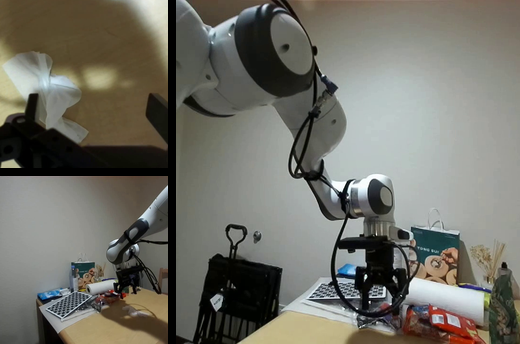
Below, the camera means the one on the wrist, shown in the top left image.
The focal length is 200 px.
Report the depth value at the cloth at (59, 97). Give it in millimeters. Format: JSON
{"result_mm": 300}
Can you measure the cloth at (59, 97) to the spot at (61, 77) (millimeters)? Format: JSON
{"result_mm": 31}
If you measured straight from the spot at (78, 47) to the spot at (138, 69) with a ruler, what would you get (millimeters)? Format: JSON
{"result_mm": 89}
